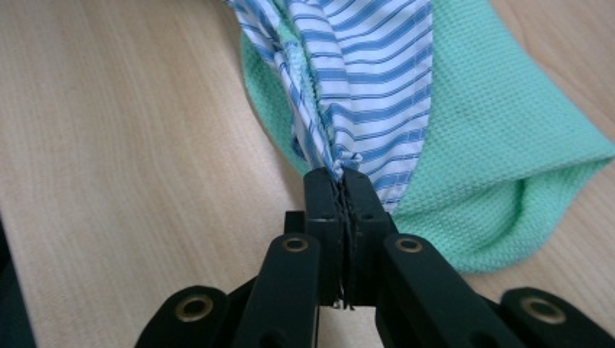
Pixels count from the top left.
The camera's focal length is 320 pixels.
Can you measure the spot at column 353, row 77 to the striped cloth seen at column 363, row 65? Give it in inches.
0.3 inches.
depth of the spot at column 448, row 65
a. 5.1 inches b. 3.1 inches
a.
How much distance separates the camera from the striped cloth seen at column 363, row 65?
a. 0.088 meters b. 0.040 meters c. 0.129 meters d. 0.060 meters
c.
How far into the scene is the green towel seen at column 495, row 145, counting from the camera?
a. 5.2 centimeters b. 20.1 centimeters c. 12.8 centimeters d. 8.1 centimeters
c.
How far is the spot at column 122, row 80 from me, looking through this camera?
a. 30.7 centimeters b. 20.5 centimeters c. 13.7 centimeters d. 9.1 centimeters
c.
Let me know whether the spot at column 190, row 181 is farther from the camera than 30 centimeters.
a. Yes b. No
b.
